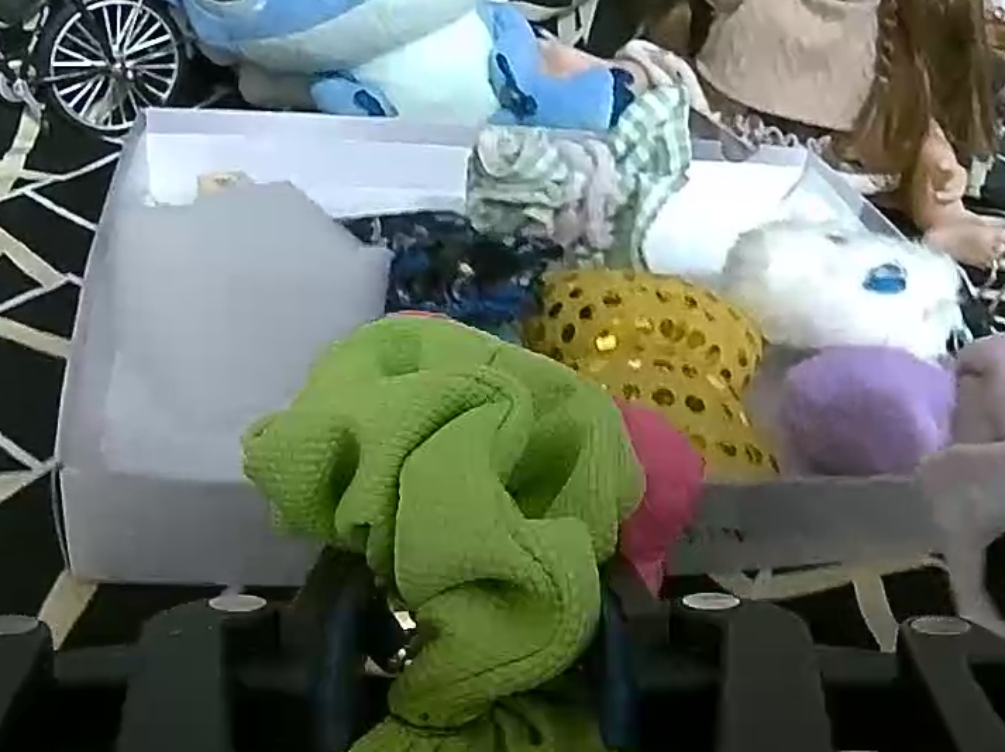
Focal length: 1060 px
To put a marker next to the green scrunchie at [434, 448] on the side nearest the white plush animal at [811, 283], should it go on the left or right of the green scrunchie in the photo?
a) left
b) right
b
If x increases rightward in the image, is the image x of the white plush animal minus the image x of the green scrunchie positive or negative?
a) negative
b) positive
b
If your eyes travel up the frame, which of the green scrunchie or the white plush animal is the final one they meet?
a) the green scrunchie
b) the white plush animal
b
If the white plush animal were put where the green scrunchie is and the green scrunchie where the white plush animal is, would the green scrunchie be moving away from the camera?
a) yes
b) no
a
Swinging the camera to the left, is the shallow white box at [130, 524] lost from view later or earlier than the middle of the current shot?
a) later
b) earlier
a
